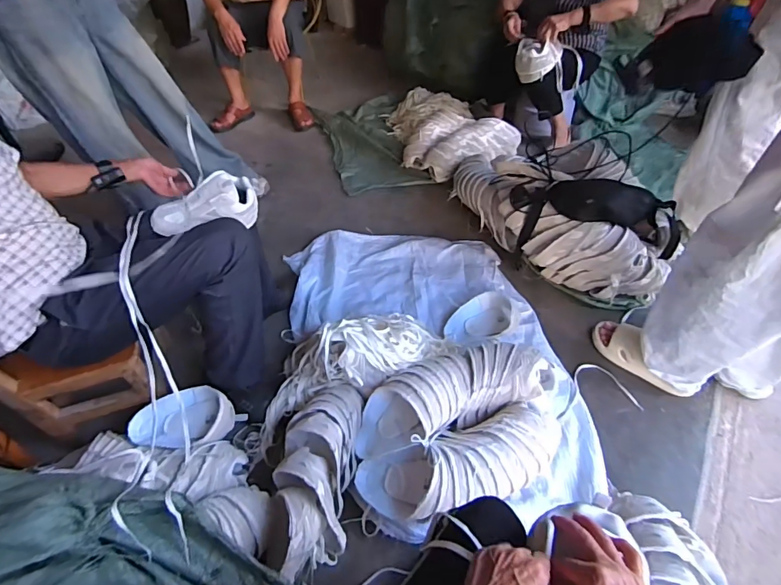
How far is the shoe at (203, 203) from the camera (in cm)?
97.8
